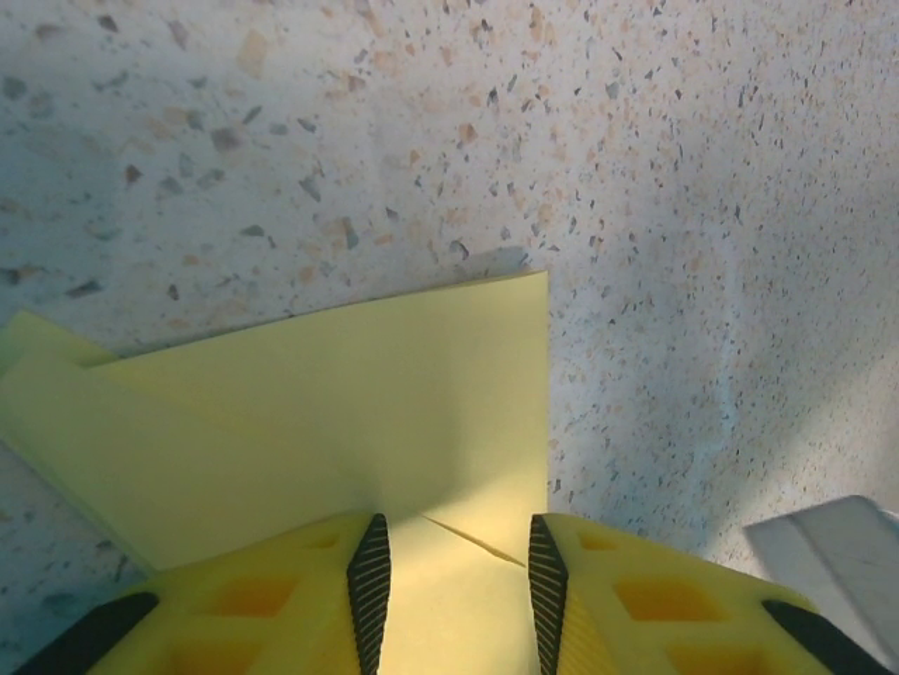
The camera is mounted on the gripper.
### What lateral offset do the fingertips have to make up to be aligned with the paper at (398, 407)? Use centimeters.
Left 1 centimeter

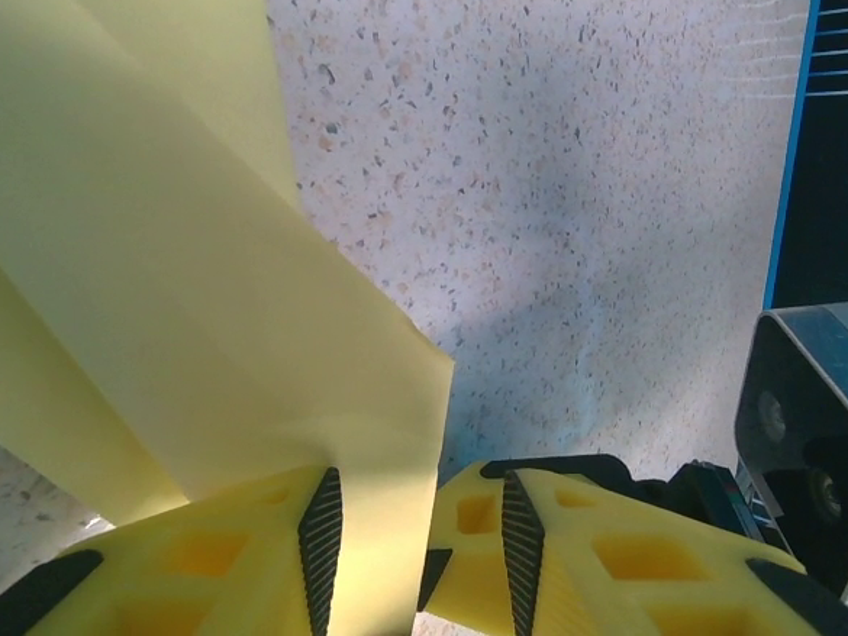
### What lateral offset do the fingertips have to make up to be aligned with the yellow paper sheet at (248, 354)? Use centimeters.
Left 3 centimeters

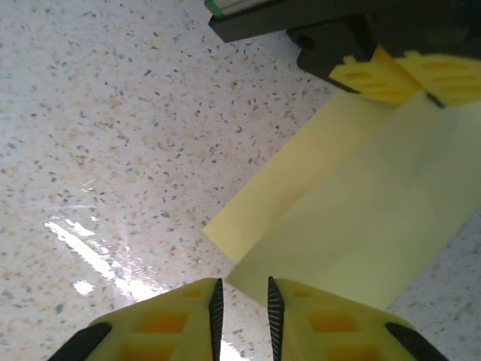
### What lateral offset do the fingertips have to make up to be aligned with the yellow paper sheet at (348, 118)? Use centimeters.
Right 6 centimeters

